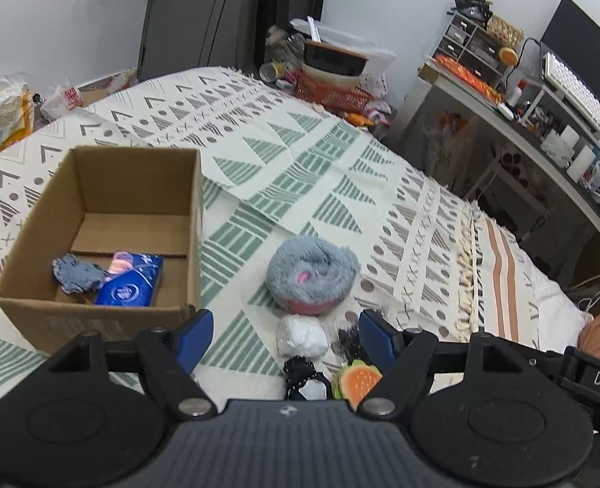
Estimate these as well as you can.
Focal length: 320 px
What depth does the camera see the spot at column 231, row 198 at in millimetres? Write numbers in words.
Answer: three hundred ninety-five millimetres
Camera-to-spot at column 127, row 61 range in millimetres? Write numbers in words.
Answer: one thousand three hundred six millimetres
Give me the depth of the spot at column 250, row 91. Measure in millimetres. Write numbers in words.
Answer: six hundred fifty-one millimetres
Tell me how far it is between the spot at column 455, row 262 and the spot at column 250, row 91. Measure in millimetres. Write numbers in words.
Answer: five hundred sixty-one millimetres
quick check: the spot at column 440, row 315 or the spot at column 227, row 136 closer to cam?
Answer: the spot at column 440, row 315
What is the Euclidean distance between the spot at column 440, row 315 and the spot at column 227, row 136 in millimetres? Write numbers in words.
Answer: four hundred forty-five millimetres
